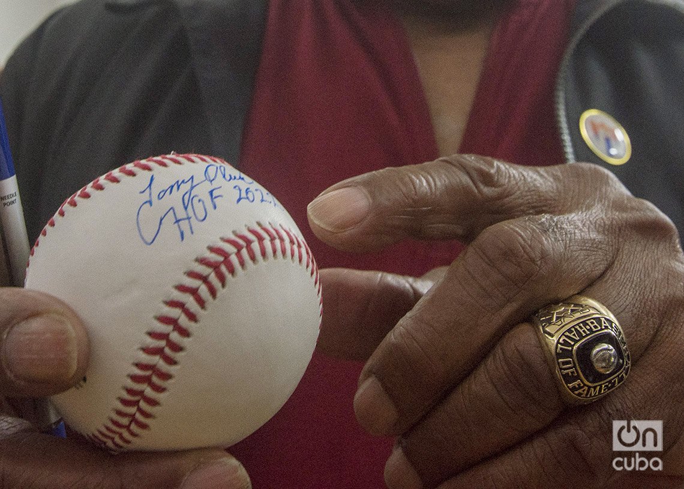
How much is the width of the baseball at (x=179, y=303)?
2.7 inches.
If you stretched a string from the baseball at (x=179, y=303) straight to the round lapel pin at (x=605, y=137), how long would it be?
8.0 inches.
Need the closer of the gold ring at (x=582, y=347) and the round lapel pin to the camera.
The gold ring.
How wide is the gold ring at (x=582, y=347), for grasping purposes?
1.0 inches.
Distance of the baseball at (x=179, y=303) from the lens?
8.4 inches.
